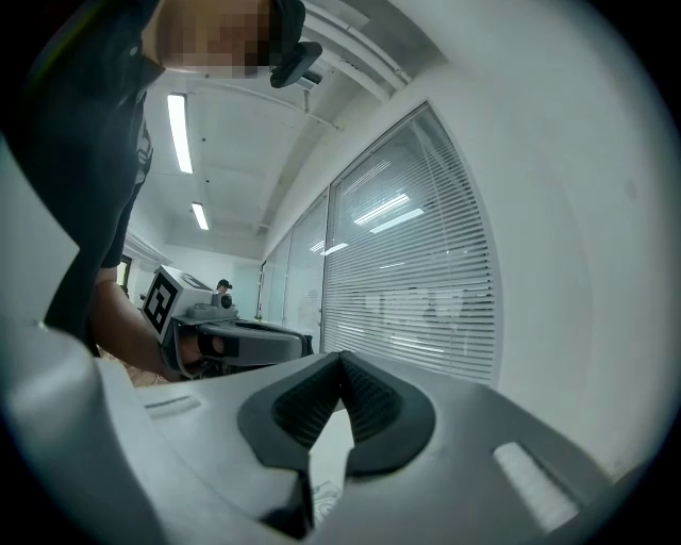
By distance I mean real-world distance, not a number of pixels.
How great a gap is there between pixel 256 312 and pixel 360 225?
166.96 inches

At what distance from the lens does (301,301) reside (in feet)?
5.43

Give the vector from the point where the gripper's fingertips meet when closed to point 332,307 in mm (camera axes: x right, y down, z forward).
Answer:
(-58, 205, 1053)

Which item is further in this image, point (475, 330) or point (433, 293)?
point (433, 293)

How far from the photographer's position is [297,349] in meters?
0.14

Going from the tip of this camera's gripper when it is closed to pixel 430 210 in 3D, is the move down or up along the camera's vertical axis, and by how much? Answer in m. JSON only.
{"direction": "up", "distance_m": 0.325}

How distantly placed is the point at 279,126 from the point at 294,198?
1158 millimetres

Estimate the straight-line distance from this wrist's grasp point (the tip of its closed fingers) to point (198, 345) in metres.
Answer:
0.13

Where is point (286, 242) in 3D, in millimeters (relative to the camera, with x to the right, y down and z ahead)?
(-887, -481, 2519)

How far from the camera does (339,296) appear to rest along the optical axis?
110.3 centimetres

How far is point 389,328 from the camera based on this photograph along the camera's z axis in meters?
0.73

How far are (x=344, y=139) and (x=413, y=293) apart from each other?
5.292 feet

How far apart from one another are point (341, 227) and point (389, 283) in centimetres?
64.4

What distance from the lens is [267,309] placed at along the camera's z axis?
316.6cm

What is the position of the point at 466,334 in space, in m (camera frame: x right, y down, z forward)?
(0.434, 0.219, 0.457)

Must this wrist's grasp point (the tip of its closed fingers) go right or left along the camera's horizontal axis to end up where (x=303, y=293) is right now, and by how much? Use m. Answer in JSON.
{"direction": "left", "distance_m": 0.381}

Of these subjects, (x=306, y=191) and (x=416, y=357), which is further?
(x=306, y=191)

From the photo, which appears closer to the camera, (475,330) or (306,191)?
(475,330)

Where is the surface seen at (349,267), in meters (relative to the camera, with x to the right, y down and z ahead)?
(0.053, -0.027, 1.061)

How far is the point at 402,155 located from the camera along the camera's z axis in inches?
30.95

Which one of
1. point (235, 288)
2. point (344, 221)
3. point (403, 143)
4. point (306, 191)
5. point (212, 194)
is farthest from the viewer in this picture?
point (235, 288)

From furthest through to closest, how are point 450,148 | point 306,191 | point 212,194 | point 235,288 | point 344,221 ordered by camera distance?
point 235,288, point 212,194, point 306,191, point 344,221, point 450,148

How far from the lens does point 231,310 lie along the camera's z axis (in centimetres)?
18.3

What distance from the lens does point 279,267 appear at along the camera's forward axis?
2.70m

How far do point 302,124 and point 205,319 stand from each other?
245.8cm

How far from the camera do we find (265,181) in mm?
2648

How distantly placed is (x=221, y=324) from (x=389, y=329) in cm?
72.3
